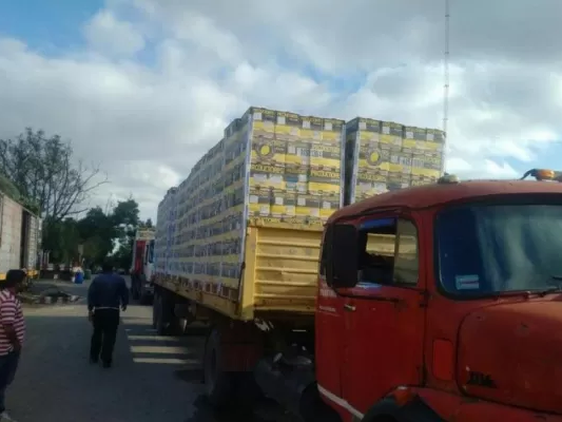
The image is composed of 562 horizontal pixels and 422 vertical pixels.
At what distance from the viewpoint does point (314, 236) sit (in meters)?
6.68

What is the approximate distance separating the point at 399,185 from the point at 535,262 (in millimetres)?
3743

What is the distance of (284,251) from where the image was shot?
654cm

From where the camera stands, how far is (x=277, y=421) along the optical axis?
7591mm

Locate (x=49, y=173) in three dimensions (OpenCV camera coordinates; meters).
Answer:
(-18.32, -2.96, 49.41)

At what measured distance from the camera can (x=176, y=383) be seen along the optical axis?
31.1 ft

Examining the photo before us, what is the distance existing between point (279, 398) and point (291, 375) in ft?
0.94

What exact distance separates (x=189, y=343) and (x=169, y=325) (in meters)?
1.06

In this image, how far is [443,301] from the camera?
329 cm

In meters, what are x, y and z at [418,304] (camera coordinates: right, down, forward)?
(0.75, 0.51, 3.47)

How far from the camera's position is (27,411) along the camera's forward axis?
7346mm

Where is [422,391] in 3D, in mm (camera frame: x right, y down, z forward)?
(729, 933, 3268)

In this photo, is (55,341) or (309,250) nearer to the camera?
(309,250)

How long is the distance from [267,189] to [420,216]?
124 inches

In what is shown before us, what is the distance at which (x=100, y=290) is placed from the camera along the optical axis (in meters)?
10.6

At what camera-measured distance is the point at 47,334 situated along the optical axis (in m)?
14.3

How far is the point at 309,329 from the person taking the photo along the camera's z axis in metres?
6.74

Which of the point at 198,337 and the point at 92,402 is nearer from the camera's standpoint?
the point at 92,402

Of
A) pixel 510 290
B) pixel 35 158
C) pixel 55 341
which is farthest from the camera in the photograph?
pixel 35 158

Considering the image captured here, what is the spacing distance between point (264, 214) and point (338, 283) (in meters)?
2.71

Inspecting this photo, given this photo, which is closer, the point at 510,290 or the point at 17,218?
the point at 510,290

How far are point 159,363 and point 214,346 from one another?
3929mm

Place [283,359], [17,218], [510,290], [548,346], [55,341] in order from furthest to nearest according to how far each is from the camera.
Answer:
[17,218] → [55,341] → [283,359] → [510,290] → [548,346]
